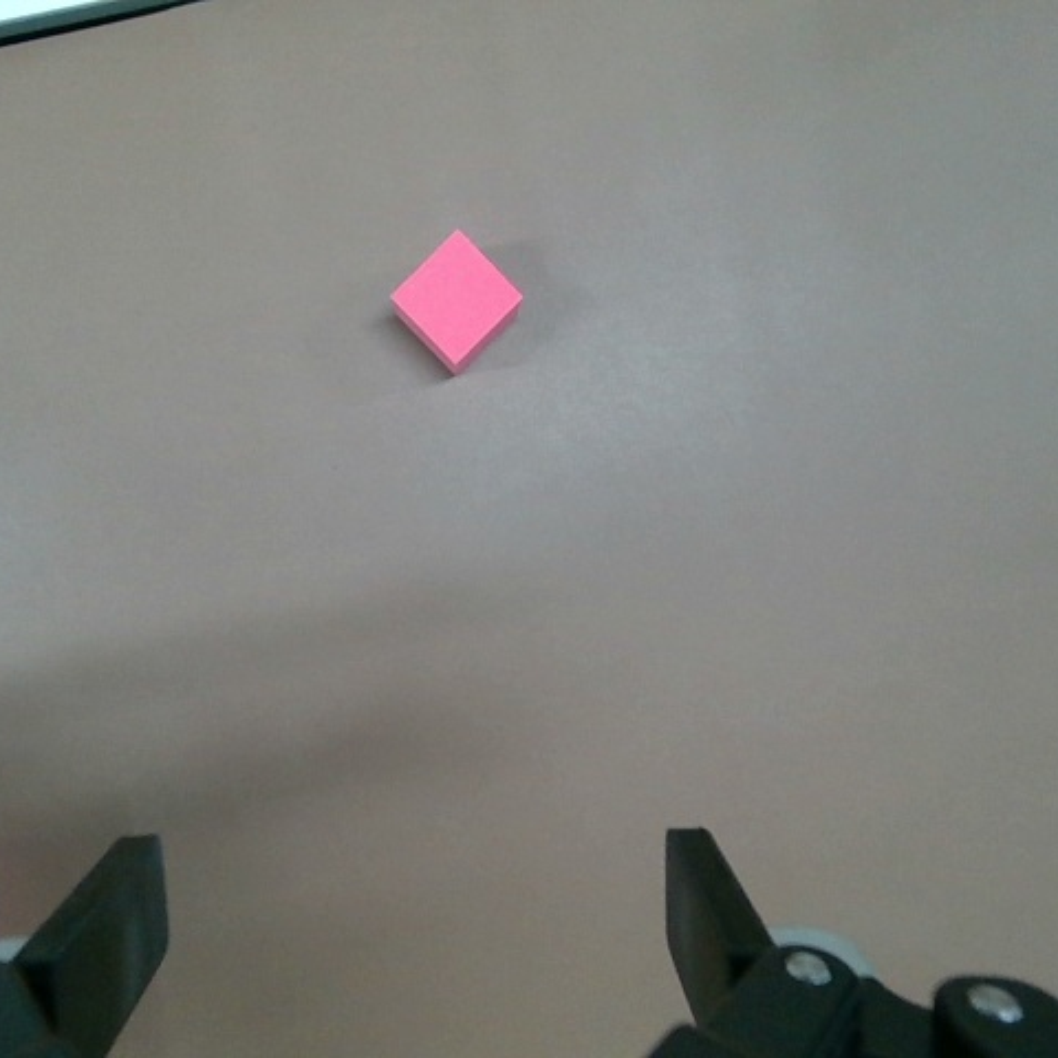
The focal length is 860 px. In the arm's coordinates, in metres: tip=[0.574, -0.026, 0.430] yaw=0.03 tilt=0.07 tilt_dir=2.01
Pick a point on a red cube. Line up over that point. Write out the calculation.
Red cube: pixel (459, 298)
Spot straight below the gripper: (471, 585)
Offset right in the picture ≈ -0.003 m
Offset up in the picture ≈ 0.184 m
Picture right, in the arm's axes = (cos(yaw), sin(yaw)) = (cos(0.03), sin(0.03)) = (1.000, 0.030)
Picture up, in the arm's axes = (-sin(yaw), cos(yaw)) = (-0.030, 1.000)
Move = offset right × picture right + offset up × picture up = -0.003 × (1.000, 0.030) + 0.184 × (-0.030, 1.000) = (-0.009, 0.184) m
Target = tip + move = (0.574, -0.026) + (-0.009, 0.184) = (0.565, 0.158) m
Length of the move = √((-0.009)² + 0.184²) = 0.184 m
Lined up before moving (within 0.02 m)? 0.184 ≥ 0.02, so no
